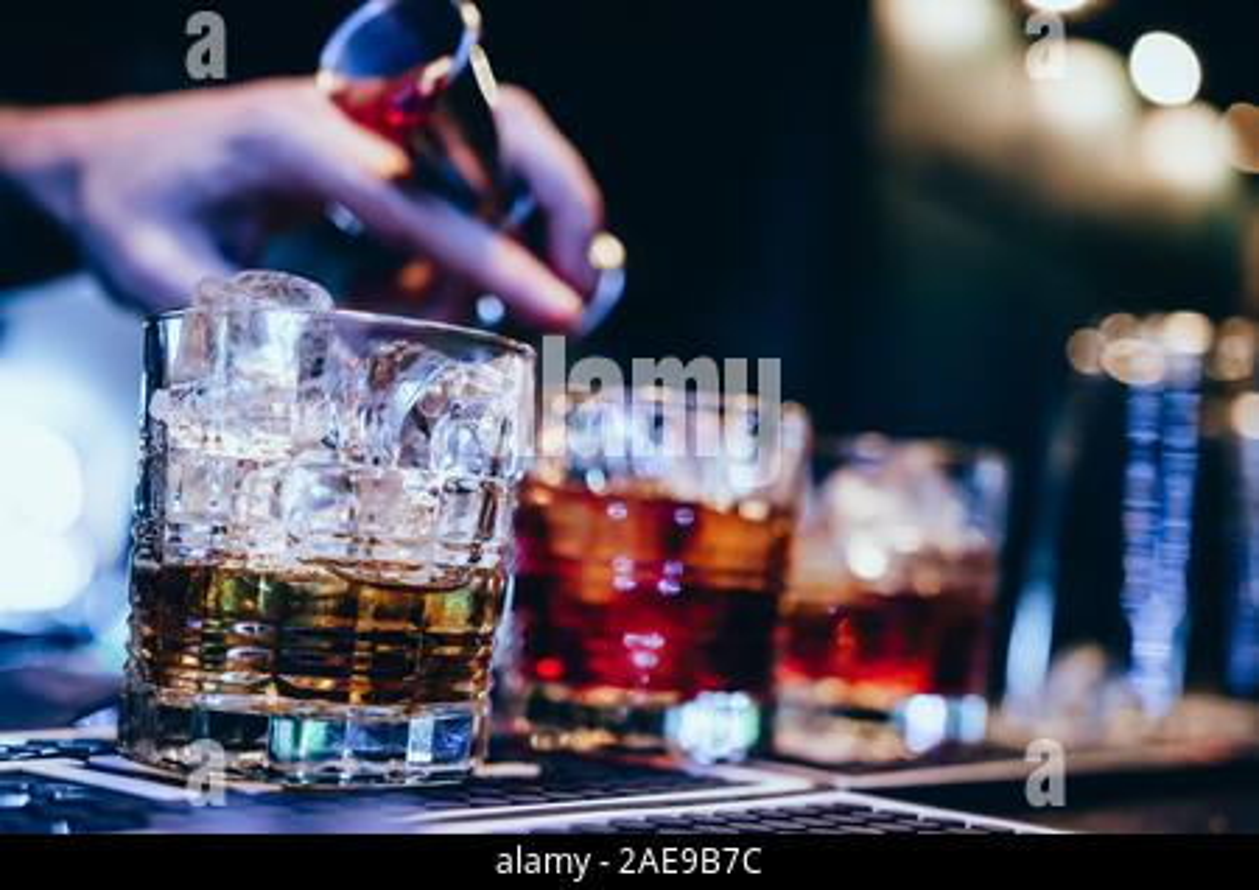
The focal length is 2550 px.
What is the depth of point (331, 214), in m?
0.709
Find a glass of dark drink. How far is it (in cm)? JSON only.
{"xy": [317, 535], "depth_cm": 51.8}
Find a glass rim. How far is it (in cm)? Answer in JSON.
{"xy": [376, 320], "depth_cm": 51.9}
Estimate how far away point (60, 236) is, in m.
0.737
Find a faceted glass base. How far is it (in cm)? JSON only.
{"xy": [303, 740], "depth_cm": 51.5}
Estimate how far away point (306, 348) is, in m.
0.519
